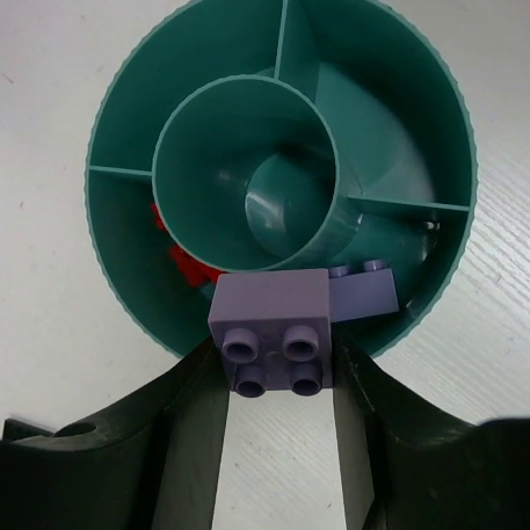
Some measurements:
Tell me how wide the purple brick at pixel (268, 318) is.
32 millimeters

